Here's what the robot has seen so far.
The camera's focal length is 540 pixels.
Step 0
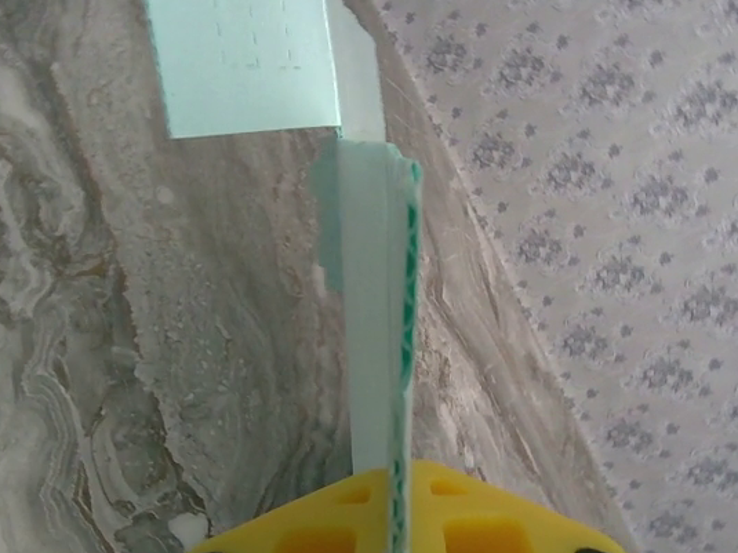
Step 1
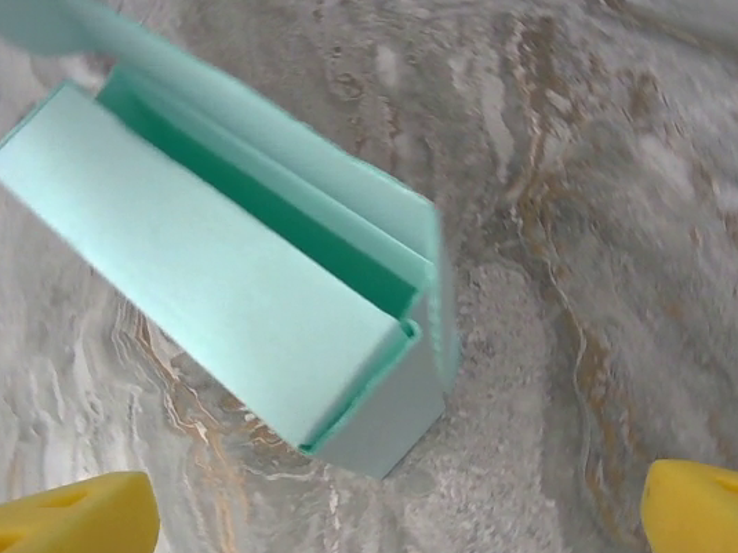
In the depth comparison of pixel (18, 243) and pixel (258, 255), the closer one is pixel (258, 255).
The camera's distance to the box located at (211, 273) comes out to 5.7 in.
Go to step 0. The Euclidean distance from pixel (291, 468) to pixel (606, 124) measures 16.8 in.
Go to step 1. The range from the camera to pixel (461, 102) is 11.3 in.
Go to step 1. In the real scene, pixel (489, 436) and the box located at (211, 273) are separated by 5.2 in, point to point.
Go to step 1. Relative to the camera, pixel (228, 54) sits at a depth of 13.0 in.
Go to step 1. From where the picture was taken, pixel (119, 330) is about 10.4 in away.
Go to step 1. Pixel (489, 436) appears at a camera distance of 8.5 in.
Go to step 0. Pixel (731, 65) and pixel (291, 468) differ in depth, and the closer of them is pixel (291, 468).
